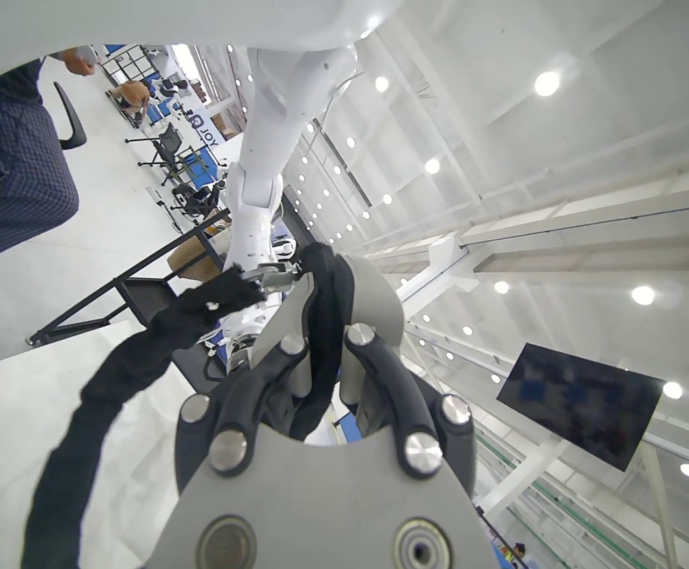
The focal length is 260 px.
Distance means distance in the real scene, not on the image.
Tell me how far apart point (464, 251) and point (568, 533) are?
14.421ft

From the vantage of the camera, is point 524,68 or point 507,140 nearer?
point 524,68

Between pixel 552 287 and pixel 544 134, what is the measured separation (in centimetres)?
195.8

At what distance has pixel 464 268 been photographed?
3970mm

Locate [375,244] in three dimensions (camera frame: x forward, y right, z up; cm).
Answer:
(661.3, 109.6, 79.3)

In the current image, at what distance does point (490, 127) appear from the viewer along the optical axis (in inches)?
129.96

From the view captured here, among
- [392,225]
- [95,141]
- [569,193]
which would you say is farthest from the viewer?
[392,225]

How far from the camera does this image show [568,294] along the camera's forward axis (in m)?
3.178

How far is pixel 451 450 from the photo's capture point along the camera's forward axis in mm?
62

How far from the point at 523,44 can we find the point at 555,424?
3862mm

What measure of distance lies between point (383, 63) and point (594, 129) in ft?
10.103

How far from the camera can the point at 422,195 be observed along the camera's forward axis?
15.920 ft

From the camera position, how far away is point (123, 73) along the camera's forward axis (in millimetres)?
3516

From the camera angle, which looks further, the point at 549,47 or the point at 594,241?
the point at 594,241

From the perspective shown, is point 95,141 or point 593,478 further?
point 593,478

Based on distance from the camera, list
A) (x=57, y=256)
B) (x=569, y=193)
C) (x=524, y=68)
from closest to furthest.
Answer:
(x=57, y=256) → (x=524, y=68) → (x=569, y=193)

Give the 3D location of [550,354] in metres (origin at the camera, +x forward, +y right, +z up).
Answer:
(2.421, 2.181, -0.783)

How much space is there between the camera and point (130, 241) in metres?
1.834

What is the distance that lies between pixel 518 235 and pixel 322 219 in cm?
460.2

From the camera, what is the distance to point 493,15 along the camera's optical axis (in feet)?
8.222

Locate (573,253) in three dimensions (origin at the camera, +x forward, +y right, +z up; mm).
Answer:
(3011, 3012, 276)

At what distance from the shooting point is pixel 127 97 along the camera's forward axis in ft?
10.625

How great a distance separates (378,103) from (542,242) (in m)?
3.472
